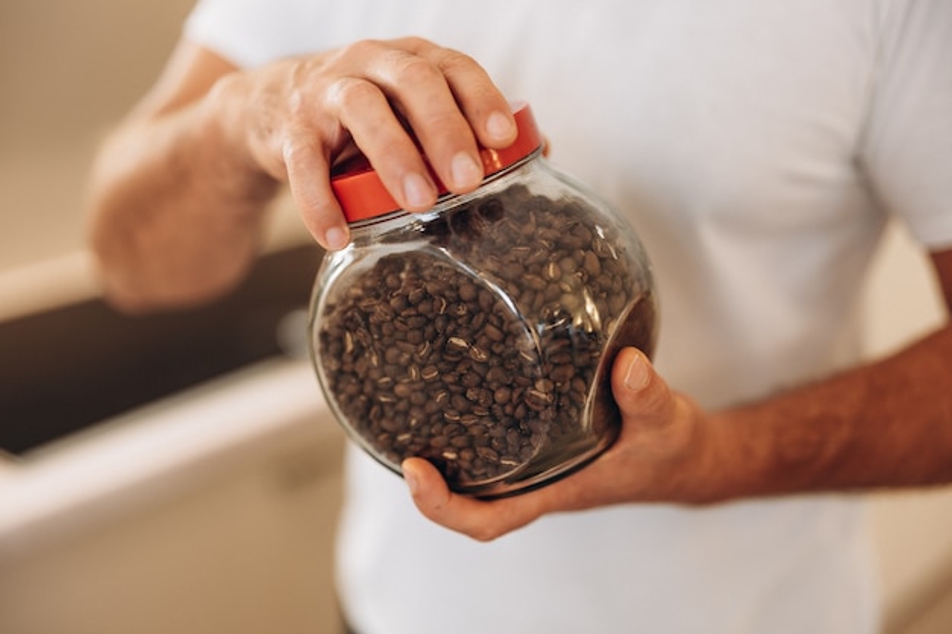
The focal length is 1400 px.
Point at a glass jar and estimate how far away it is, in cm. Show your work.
Location: (481, 321)
Edge pixels: (344, 427), (618, 218)
Size in pixels = √((618 - 344)² + (427 - 218)²) = 345 px
True size ≈ 15.9 cm
Depth = focal length · true size / size in pixels = 1400 · 15.9 / 345 = 64.5 cm
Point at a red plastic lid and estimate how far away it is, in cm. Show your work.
Location: (380, 202)
Edge pixels: (338, 199), (540, 134)
Size in pixels = √((540 - 338)² + (199 - 134)²) = 212 px
True size ≈ 9.4 cm
Depth = focal length · true size / size in pixels = 1400 · 9.4 / 212 = 62.1 cm
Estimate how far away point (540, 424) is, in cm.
65.1
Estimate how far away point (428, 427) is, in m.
0.661
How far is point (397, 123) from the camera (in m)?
0.604
